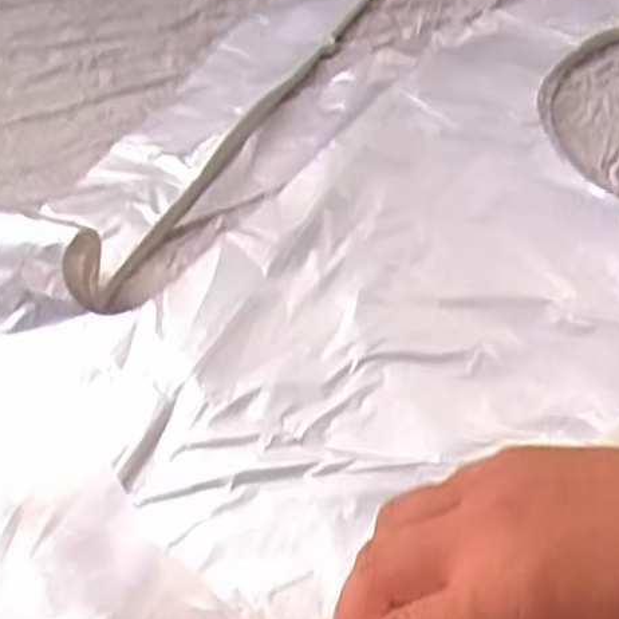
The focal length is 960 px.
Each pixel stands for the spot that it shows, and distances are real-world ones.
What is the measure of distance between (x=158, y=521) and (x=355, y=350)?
107mm

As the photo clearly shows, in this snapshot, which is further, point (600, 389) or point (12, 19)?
point (12, 19)

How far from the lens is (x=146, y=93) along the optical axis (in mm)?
576

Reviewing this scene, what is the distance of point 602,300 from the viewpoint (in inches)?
16.54

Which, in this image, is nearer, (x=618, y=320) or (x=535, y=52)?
(x=618, y=320)

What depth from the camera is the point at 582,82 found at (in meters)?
0.546

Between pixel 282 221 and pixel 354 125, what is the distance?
82 millimetres

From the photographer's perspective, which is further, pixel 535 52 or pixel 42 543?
pixel 535 52

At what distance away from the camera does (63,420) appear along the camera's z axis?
0.404 m

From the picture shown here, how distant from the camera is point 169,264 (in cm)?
46.8

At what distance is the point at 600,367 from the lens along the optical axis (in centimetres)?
39.6

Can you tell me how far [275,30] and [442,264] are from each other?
0.242 m

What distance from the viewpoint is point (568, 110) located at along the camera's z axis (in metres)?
0.530

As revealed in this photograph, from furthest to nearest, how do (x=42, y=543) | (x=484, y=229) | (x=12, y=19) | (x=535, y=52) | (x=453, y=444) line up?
(x=12, y=19)
(x=535, y=52)
(x=484, y=229)
(x=453, y=444)
(x=42, y=543)

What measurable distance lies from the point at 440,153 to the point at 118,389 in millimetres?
209

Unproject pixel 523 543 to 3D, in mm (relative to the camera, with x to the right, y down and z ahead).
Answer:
(60, 65, 273)

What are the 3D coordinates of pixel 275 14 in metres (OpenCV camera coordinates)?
(-0.023, -0.195, 0.625)

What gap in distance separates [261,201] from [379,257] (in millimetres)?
77

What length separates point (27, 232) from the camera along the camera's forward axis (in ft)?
1.472

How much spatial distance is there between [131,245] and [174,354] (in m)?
0.083

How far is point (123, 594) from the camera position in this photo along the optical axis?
32.5 cm

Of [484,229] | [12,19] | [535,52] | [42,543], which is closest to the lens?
[42,543]

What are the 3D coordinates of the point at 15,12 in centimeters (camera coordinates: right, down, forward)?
(-20.3, -20.5, 66.0)
